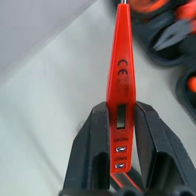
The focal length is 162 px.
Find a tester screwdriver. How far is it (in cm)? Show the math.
Location: (120, 81)
Endpoints: (106, 89), (135, 89)
Size in the image = 135 - 106 = 29 px
True size ~ 1.6 cm
Depth = focal length * true size / size in the image = 162 * 1.6 / 29 = 8.9 cm
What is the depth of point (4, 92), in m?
0.225
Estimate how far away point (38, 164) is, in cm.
21.4
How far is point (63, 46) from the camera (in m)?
0.225
